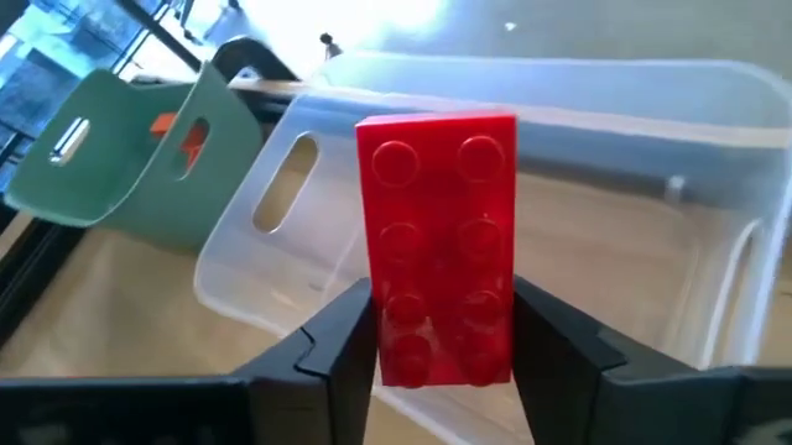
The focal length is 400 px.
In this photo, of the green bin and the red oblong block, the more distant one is the green bin.
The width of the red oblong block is 3 centimetres.
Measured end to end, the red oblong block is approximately 6 centimetres.
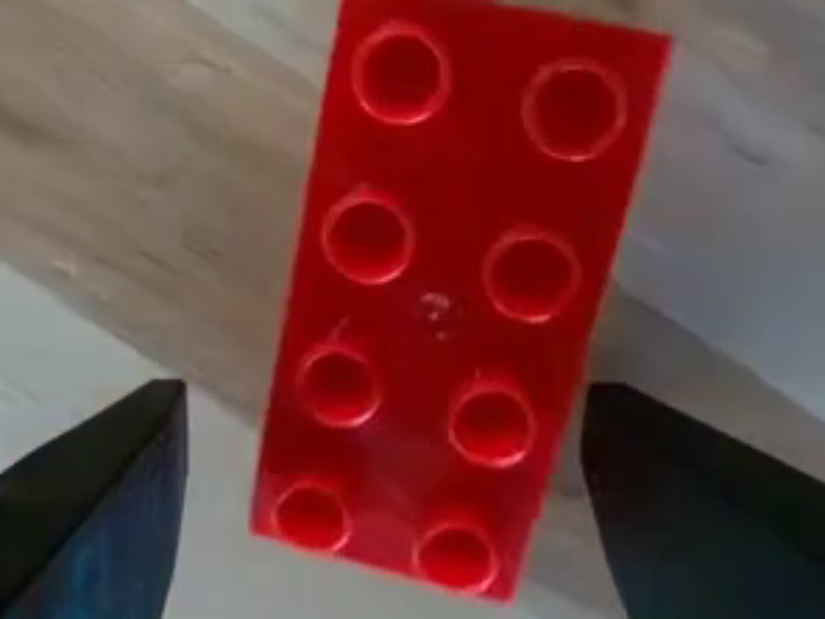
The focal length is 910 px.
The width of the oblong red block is 3 centimetres.
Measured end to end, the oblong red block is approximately 6 centimetres.
